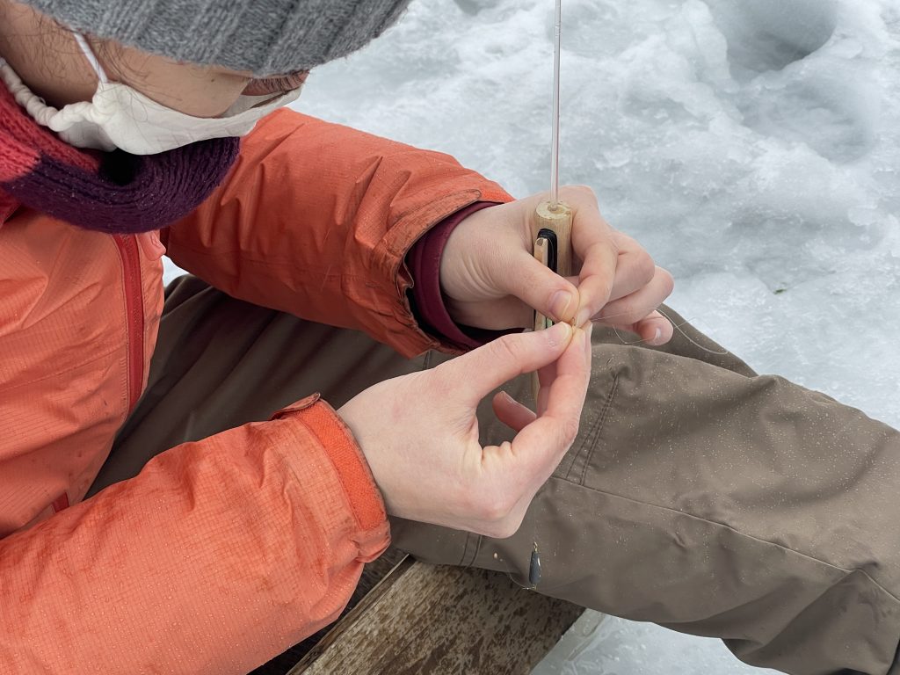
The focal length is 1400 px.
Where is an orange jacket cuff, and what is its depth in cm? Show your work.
Position in the image: (345, 471)
Edge pixels: (308, 397), (385, 548)
Size in the image = sqrt((385 - 308)^2 + (548 - 397)^2) = 169 px
Actual size ≈ 10.9 cm
Depth = focal length * actual size / size in the image = 1400 * 10.9 / 169 = 90.3 cm
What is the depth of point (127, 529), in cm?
87.8
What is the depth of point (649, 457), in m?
1.040
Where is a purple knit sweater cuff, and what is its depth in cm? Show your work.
Position in the image: (431, 285)
Edge pixels: (437, 225), (449, 344)
Size in the image = sqrt((449 - 437)^2 + (344 - 225)^2) = 120 px
Actual size ≈ 9.1 cm
Depth = focal length * actual size / size in the image = 1400 * 9.1 / 120 = 106.2 cm
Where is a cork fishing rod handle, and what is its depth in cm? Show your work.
Position in the image: (563, 254)
Edge pixels: (534, 402), (558, 201)
Size in the image = sqrt((558 - 534)^2 + (402 - 201)^2) = 202 px
Actual size ≈ 14.2 cm
Depth = focal length * actual size / size in the image = 1400 * 14.2 / 202 = 98.4 cm
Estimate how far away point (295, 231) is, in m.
1.106
